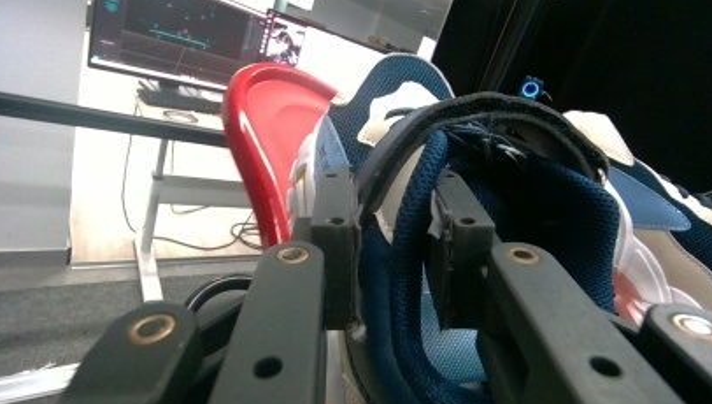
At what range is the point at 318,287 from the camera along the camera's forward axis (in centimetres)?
6.6

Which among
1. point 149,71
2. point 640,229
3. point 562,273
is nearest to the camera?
point 562,273

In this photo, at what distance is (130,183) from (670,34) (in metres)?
2.100

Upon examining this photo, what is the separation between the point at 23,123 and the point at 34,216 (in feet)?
1.129

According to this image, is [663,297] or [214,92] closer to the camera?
[663,297]

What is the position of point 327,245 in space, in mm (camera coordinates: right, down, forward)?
(-6, 9, 81)

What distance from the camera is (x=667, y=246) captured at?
0.776ft

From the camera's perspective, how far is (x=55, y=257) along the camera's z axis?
4.758 ft

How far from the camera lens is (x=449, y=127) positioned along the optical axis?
113 mm

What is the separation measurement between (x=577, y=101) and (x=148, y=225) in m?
1.782

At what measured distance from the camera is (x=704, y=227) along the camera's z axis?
232mm

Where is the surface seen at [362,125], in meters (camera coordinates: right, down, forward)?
(0.003, -0.030, 0.150)

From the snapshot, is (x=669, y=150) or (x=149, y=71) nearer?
(x=669, y=150)

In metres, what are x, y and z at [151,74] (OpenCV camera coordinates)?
(-0.744, -0.464, 1.386)

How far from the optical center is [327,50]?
176.5 cm

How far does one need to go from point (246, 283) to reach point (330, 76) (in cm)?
159.8

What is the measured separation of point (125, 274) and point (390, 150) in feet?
5.793

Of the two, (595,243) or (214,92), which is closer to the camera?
(595,243)

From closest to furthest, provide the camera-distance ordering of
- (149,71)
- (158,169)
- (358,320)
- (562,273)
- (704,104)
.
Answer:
1. (562,273)
2. (358,320)
3. (704,104)
4. (149,71)
5. (158,169)

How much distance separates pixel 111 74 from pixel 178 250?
84.7 centimetres

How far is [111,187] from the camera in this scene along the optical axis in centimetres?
184.0

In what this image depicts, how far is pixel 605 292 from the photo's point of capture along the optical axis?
0.102m

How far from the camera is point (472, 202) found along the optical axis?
8.9 cm
